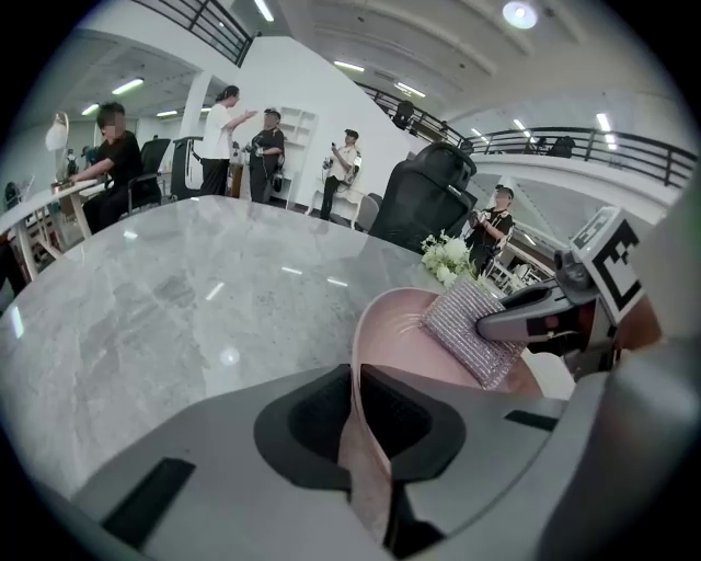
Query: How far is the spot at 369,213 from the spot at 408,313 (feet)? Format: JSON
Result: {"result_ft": 4.4}
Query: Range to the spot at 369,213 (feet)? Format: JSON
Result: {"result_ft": 4.5}
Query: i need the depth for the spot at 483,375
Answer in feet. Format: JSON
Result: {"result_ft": 0.5}
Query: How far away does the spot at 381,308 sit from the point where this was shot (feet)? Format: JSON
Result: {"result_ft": 0.6}
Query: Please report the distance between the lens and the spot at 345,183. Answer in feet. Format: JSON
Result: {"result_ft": 8.9}
